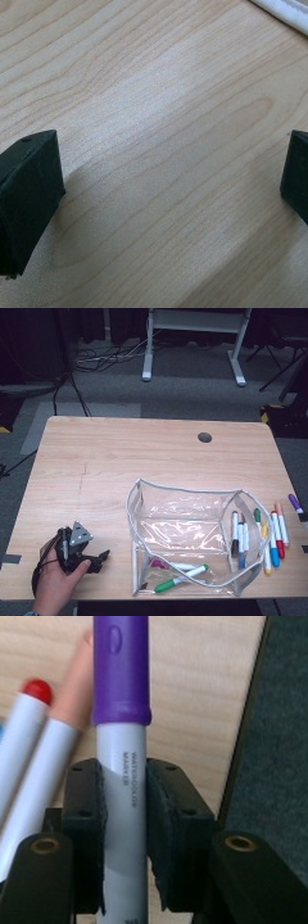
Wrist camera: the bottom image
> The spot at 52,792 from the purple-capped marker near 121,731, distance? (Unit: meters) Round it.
0.07 meters or so.
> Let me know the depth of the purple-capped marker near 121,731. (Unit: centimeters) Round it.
About 9 centimeters.
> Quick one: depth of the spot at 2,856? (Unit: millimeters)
Roughly 142 millimeters.
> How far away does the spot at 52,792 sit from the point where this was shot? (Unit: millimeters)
It's roughly 151 millimeters from the lens.
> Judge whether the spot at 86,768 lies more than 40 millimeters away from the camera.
yes
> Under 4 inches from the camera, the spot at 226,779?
no
